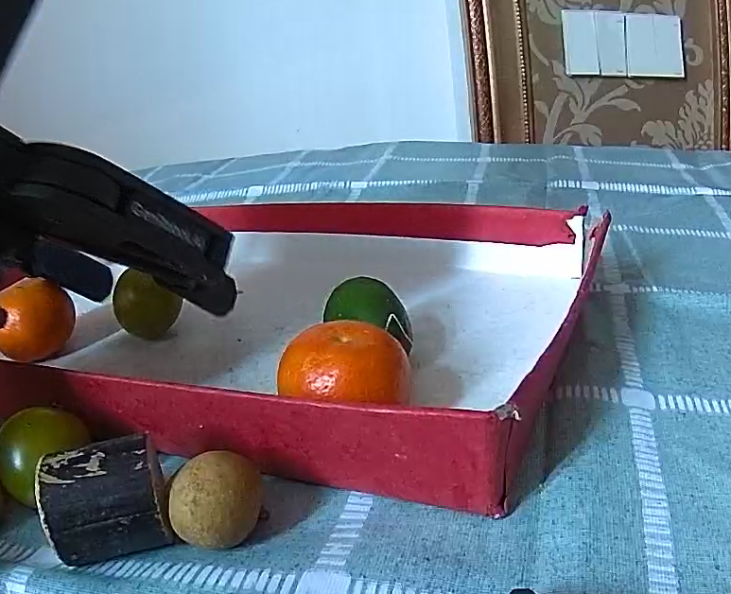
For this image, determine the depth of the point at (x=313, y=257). The distance from the camera to the point at (x=313, y=257) is 39.6 cm.
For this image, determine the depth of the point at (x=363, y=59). The distance from the camera to the point at (x=363, y=59) is 95.4 cm.
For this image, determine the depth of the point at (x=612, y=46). The distance from the camera to the point at (x=612, y=46) is 87.3 cm.
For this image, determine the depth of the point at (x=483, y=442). The distance from the camera to the point at (x=483, y=442) is 18.0 cm.
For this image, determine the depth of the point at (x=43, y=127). The distance from the camera to the point at (x=43, y=127) is 95.8 cm.
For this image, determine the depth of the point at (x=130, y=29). The distance from the camera to the point at (x=130, y=29) is 91.8 cm.
